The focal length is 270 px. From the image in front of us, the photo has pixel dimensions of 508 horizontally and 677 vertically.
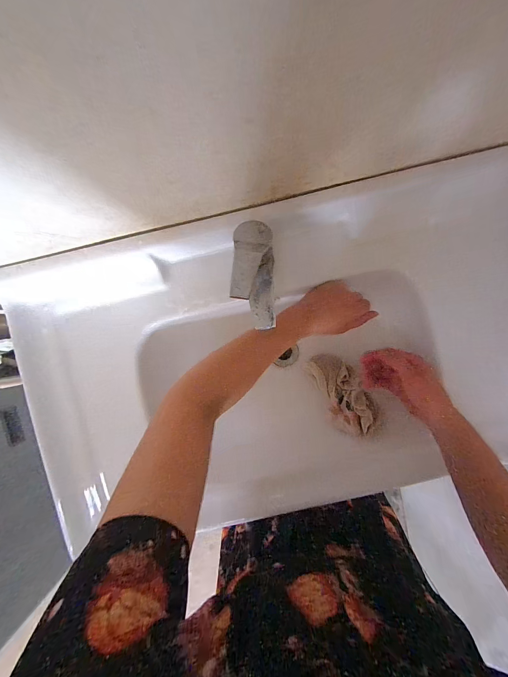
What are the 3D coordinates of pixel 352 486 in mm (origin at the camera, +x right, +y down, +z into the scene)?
(186, 276, 502)

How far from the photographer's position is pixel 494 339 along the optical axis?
0.422 metres

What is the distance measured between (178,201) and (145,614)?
0.384 meters

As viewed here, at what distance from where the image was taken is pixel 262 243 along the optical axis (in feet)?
1.099

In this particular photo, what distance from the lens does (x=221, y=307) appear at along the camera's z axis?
481mm

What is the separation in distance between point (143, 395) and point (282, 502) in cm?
31.6

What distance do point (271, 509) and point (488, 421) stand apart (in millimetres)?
409

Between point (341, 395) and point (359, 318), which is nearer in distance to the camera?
point (359, 318)

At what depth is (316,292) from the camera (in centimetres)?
43.7

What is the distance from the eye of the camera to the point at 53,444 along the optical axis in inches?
17.97

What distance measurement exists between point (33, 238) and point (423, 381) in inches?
21.70

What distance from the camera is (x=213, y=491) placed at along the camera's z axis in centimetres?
47.7

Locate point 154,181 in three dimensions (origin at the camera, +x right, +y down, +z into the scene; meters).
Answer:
(-0.102, -0.165, 0.296)

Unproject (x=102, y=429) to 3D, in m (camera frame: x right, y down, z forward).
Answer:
(-0.247, 0.151, 0.481)

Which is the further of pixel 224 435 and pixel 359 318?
pixel 224 435

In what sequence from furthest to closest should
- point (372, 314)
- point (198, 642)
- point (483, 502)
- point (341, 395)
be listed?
point (341, 395)
point (372, 314)
point (483, 502)
point (198, 642)

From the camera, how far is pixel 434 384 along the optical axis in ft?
1.221

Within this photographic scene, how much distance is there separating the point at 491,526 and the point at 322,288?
0.379 metres

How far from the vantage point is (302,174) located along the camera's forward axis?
339mm

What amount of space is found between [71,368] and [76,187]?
0.306 m

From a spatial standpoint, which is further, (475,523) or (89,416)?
(89,416)

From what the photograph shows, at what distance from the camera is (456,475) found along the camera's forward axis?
35.2 centimetres

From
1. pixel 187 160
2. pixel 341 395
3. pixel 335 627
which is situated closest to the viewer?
pixel 335 627
